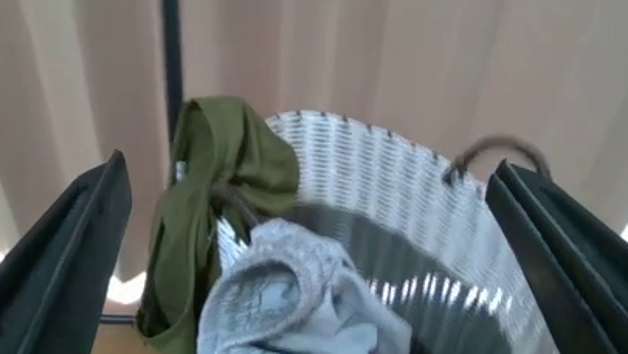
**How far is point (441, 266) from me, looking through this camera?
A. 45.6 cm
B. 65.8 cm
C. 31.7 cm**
B

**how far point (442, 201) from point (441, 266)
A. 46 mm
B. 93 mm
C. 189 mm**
B

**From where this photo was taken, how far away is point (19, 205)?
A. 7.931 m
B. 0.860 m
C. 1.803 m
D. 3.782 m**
B

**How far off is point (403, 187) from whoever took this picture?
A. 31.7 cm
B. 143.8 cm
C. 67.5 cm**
C

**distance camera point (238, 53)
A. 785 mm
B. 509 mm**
A

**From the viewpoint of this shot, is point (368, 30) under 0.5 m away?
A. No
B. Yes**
A

